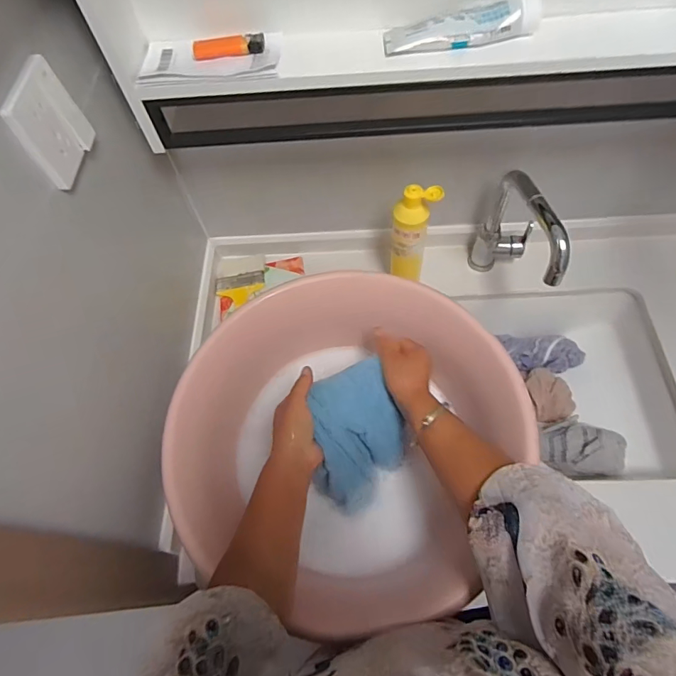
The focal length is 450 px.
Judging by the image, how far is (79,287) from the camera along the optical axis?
471 millimetres

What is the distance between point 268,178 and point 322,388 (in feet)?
1.60

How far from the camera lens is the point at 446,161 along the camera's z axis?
0.78 meters

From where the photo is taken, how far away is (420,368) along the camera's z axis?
580 millimetres

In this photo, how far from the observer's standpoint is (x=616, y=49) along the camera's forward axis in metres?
0.53

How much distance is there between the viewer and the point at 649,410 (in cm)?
76.7

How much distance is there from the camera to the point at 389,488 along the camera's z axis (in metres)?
0.62

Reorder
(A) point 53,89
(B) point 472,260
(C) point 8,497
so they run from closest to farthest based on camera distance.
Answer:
(C) point 8,497 < (A) point 53,89 < (B) point 472,260

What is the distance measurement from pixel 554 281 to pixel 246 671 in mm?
550

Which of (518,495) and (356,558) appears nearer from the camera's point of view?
(518,495)

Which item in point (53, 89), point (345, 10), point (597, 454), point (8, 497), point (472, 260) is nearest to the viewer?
point (8, 497)

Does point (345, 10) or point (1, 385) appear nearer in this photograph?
point (1, 385)

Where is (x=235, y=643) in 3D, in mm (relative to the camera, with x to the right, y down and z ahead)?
(-82, 243, 359)

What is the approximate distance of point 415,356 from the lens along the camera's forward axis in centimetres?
59.3

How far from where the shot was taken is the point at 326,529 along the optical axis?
23.38 inches

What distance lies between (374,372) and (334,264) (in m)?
0.33

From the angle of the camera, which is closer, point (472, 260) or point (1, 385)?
point (1, 385)

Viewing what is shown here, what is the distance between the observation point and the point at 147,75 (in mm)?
513

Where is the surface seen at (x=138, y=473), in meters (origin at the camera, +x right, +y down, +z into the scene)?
(-0.251, 0.171, 0.569)

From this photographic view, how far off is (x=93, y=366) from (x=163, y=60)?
0.36 m

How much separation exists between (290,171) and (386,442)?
21.47 inches

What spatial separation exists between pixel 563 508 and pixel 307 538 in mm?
335

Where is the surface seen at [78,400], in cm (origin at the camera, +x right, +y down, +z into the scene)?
(-26.4, 6.4, 46.0)
